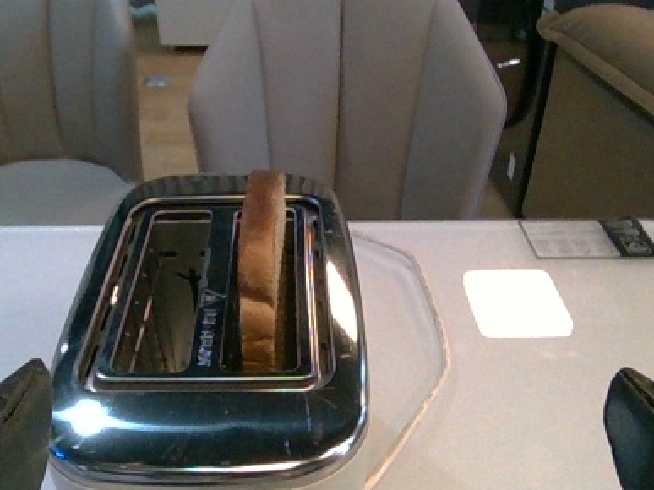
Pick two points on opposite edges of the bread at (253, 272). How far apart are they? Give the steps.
True size ≈ 2.4 cm
Edges: (237, 272), (283, 272)
Apparent size = 283 - 237 = 46 px
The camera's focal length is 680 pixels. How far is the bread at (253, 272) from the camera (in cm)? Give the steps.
Distance = focal length * true size / apparent size = 680 * 2.4 / 46 = 35.5 cm
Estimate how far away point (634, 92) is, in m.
1.366
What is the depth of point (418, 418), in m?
0.526
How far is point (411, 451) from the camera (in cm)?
50.5
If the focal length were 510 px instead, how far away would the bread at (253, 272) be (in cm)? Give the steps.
Distance = focal length * true size / apparent size = 510 * 2.4 / 46 = 26.6 cm
